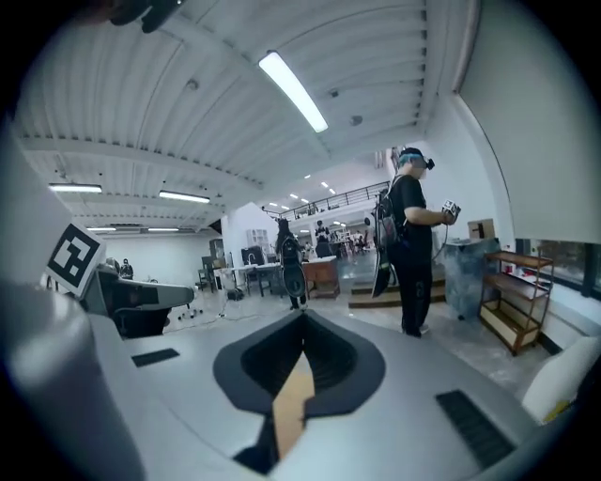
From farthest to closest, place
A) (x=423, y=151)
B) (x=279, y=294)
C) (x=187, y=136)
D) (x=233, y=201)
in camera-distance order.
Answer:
(x=233, y=201), (x=279, y=294), (x=423, y=151), (x=187, y=136)

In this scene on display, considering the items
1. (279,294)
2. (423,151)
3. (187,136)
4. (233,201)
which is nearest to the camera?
(187,136)

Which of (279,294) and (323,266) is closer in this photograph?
(323,266)

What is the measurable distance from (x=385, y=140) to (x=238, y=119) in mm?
2473

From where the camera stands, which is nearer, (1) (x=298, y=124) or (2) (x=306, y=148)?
(1) (x=298, y=124)

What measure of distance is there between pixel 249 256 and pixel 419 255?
401.3cm

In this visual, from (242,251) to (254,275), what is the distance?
2.843 ft

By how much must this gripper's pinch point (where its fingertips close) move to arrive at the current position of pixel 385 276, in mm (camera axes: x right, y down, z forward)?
(624, 212, 868)

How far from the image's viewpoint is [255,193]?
362.7 cm

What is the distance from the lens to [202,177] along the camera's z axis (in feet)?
8.084

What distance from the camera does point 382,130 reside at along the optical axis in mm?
1977

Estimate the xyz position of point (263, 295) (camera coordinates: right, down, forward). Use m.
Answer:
(-1.002, 1.331, 3.314)

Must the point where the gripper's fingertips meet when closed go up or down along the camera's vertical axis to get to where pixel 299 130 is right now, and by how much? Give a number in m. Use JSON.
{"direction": "up", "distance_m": 1.801}

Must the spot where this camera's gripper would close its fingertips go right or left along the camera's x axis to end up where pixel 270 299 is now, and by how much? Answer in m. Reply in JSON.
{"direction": "left", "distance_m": 0.741}

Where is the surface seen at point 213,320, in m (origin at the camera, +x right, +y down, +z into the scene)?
(-1.609, 1.412, 2.088)

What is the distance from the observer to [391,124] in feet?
5.952

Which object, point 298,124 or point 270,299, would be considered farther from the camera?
point 270,299

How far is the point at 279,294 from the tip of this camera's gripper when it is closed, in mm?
3471

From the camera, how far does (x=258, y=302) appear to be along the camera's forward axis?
292.7cm

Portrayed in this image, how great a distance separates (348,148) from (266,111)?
1.668 metres

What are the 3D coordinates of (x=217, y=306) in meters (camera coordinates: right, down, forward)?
(-1.982, 1.492, 2.794)

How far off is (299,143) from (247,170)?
119.8 cm

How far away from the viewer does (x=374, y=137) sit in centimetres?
213.6

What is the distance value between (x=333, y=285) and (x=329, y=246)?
4.394 ft

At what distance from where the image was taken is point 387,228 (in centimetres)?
89.3

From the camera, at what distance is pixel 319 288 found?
2685 mm

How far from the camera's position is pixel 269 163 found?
2674mm
